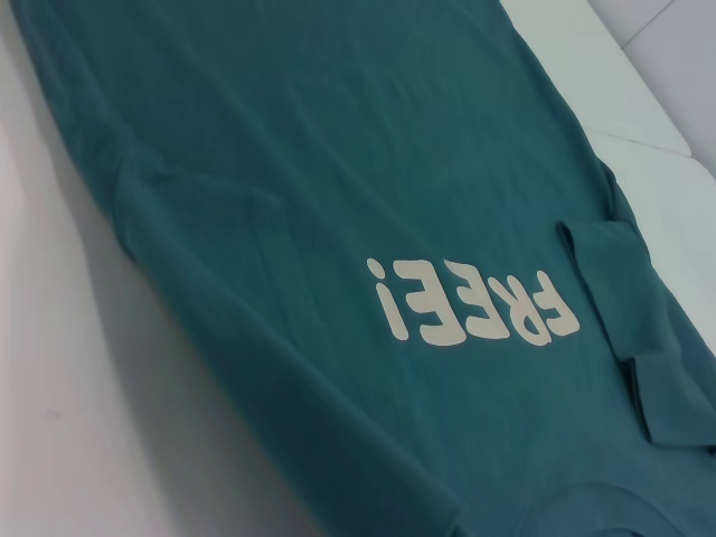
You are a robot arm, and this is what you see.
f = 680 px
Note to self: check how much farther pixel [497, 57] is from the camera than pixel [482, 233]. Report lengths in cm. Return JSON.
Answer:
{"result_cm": 18.9}
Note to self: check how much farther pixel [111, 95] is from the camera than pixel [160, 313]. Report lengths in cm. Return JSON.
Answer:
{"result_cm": 4.3}
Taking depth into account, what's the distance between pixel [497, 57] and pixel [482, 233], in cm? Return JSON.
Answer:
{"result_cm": 26.2}
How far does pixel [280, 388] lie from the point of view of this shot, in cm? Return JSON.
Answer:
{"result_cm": 25.1}
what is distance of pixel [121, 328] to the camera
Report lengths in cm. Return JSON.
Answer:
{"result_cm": 25.9}
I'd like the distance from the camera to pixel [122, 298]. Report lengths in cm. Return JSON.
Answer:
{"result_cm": 26.7}
